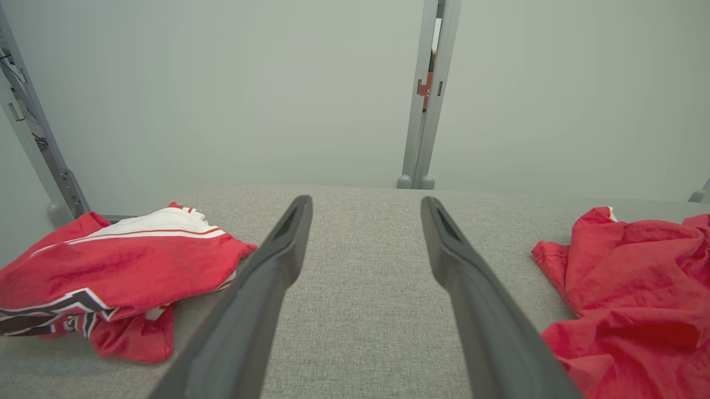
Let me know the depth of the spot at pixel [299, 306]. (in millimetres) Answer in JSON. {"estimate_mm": 232}
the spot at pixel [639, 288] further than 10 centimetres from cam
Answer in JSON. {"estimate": true}
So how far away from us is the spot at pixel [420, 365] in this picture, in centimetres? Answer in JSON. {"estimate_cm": 19.4}
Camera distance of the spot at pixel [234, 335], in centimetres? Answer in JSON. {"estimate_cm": 5.7}
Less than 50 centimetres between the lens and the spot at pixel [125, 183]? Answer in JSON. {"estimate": false}
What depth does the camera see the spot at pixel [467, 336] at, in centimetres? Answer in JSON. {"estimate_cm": 6.6}
